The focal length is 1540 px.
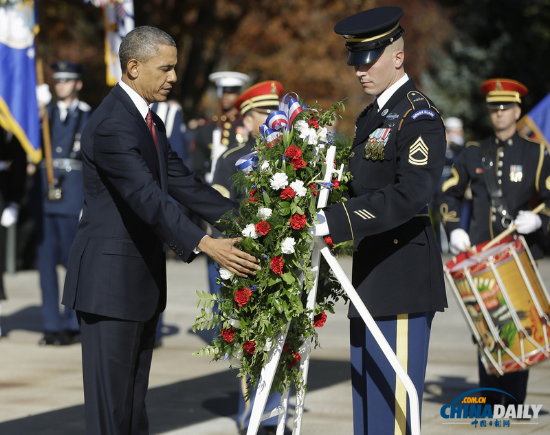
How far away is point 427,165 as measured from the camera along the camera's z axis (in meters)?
6.51

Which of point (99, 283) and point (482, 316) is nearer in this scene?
point (99, 283)

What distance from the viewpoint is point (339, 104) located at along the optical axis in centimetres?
662

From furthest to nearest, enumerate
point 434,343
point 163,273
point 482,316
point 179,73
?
point 179,73 → point 434,343 → point 482,316 → point 163,273

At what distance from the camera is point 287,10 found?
128 ft

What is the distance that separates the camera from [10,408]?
10430 millimetres

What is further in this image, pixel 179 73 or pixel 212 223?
pixel 179 73

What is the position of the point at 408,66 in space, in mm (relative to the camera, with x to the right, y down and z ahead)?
(5503, -6257, 63625)

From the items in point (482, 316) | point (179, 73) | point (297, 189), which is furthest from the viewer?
point (179, 73)

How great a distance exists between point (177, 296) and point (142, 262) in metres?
13.9

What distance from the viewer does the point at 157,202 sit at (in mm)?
6664

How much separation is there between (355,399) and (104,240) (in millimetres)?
1390

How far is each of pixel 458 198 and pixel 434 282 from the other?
14.8ft

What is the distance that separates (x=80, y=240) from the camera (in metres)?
7.04

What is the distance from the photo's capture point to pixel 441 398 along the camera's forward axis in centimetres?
1117

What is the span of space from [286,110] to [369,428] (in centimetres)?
147

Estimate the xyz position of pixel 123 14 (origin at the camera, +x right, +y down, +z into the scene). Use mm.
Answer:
(-1535, -2061, 15578)

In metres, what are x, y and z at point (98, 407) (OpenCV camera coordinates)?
(-0.79, 0.85, 6.88)

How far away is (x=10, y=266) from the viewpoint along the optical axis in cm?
2531

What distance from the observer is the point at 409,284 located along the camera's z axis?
6.91 meters

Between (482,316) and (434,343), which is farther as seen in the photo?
(434,343)

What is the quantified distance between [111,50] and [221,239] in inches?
371

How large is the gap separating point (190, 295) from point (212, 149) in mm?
5691
